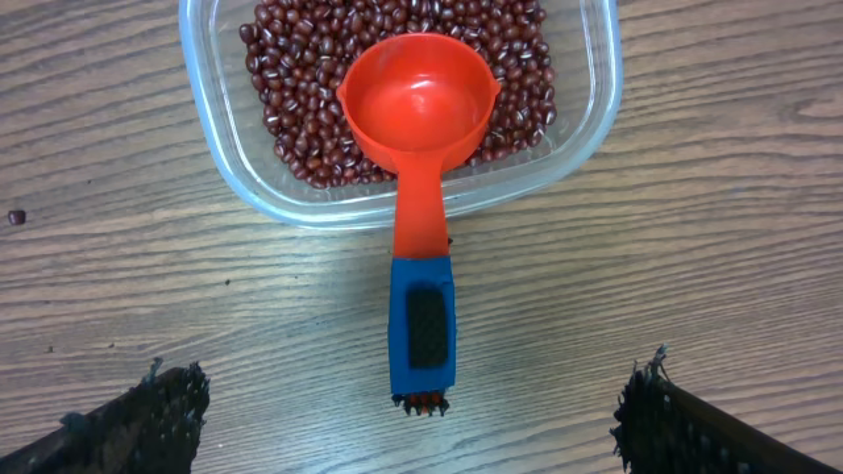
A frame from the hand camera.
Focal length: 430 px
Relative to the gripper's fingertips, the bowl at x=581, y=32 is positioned 6.5 centimeters right, 7.4 centimeters up and 11.7 centimeters forward.
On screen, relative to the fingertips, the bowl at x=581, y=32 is higher.
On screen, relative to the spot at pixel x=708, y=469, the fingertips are higher.
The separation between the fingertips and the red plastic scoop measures 15.2 centimeters.
